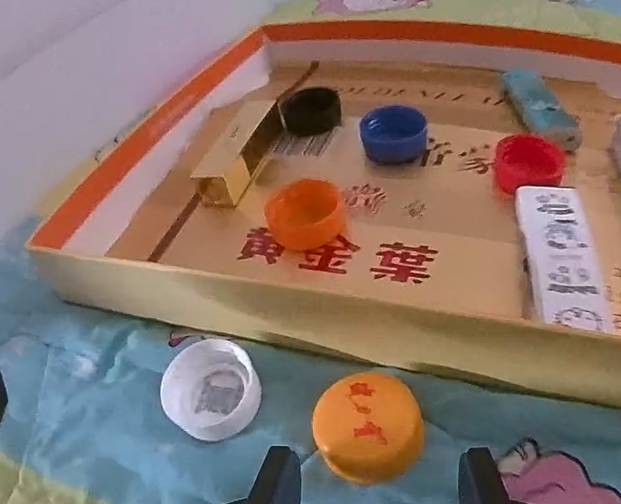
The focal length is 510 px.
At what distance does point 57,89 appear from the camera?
0.941 ft

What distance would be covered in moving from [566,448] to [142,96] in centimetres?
35.7

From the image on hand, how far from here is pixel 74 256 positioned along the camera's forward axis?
170mm

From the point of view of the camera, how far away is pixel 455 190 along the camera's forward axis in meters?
0.20

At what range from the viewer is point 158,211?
234 millimetres

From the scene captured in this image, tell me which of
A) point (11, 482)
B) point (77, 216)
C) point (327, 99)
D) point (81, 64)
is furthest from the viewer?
point (81, 64)

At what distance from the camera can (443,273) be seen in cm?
17.3

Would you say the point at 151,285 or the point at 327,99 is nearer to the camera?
the point at 151,285

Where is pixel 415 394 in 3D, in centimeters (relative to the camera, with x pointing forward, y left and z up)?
(13.9, -3.0, -4.0)

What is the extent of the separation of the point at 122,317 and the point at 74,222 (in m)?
0.05

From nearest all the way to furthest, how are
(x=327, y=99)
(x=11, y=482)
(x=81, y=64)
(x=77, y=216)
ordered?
(x=11, y=482) < (x=77, y=216) < (x=327, y=99) < (x=81, y=64)

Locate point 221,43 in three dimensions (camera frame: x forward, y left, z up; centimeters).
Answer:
(44.4, 8.6, 19.5)

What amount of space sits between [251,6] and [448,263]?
16.23 inches

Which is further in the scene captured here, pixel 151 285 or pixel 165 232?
pixel 165 232

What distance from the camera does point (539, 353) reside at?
12.0cm

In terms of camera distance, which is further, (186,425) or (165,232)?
(165,232)

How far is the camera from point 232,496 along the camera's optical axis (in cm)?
12.9

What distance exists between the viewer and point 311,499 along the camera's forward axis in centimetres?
12.5

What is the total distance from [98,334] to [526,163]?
0.606 ft

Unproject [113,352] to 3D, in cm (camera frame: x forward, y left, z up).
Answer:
(17.4, 7.3, -3.4)

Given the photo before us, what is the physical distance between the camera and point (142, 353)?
170mm

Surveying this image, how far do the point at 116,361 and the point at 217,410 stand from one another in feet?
0.16

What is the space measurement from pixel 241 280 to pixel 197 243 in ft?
0.24
